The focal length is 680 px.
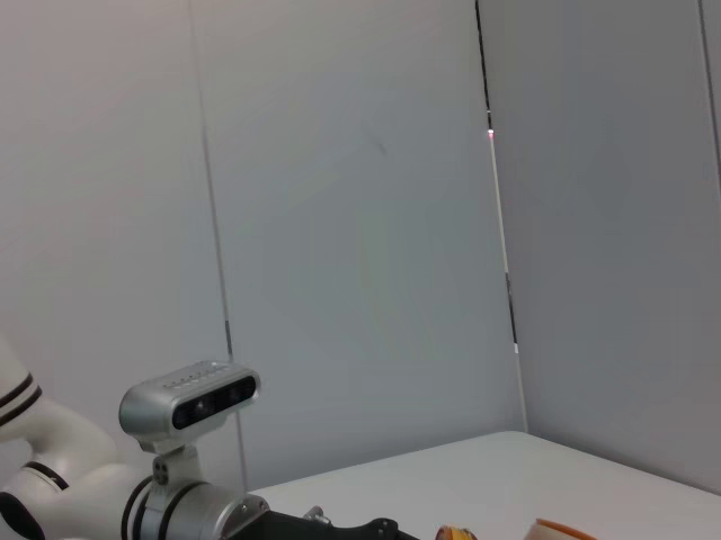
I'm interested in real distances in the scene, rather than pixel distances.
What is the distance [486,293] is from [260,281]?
33.7 cm

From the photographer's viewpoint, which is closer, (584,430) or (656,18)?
(656,18)

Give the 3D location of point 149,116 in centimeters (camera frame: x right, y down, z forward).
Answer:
(-26.9, -19.1, 84.3)

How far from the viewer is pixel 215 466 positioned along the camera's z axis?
2.858 feet

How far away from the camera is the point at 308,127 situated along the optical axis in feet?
2.999

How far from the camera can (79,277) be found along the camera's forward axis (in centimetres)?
81.7

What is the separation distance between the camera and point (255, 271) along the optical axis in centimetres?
89.0

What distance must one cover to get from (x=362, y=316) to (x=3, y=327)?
1.433ft

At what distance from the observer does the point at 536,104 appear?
34.87 inches

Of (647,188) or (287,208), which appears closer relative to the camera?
(647,188)

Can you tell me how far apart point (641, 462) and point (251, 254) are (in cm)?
53.7

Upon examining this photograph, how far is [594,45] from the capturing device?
2.530 feet

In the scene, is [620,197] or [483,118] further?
[483,118]

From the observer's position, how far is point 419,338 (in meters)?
0.974

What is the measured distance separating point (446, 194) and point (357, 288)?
0.632 feet

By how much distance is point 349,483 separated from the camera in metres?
0.854

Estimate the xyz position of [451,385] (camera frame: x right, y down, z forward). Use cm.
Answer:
(12.1, 16.6, 99.1)

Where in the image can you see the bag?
(558, 529)
